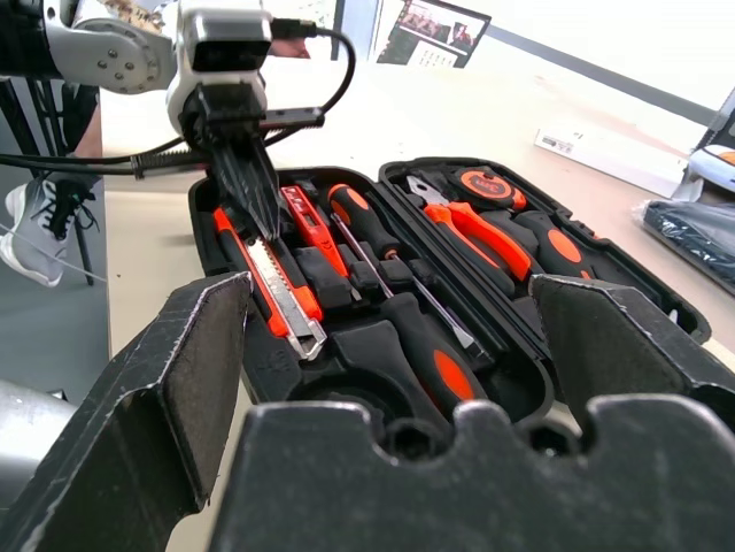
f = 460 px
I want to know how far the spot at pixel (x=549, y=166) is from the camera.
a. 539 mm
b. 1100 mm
a
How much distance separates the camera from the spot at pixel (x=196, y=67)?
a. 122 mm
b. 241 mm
b
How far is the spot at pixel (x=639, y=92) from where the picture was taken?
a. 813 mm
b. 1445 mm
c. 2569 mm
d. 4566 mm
a
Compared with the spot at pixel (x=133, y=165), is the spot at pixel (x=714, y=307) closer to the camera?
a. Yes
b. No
b
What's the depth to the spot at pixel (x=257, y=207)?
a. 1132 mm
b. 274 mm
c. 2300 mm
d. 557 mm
b
